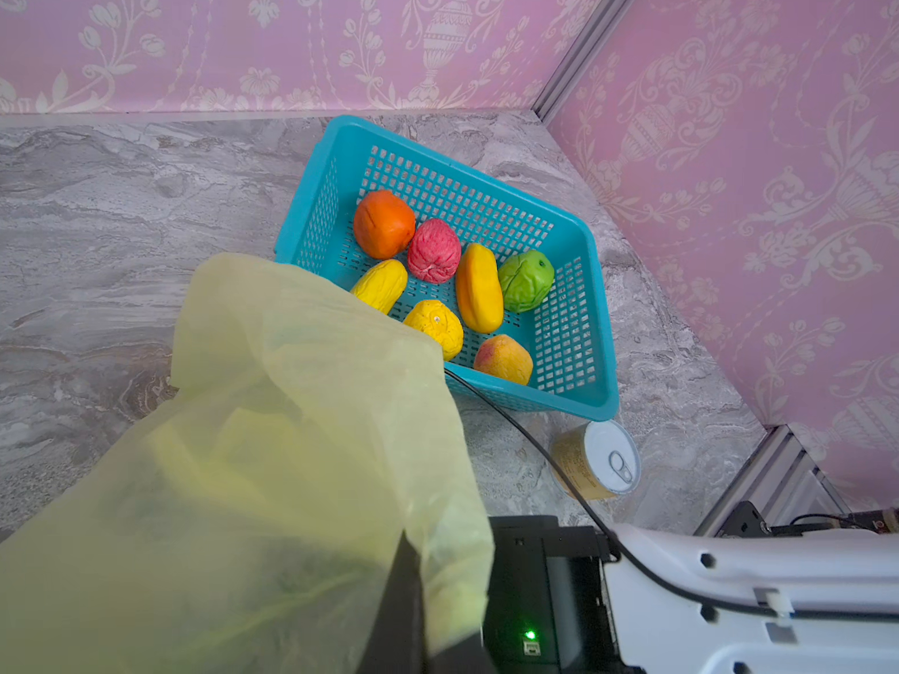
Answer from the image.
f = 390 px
the orange fruit seen at (385, 217) how wide -> 0.069 metres
Quick one: depth of the orange fruit seen at (385, 217)? -> 0.440 metres
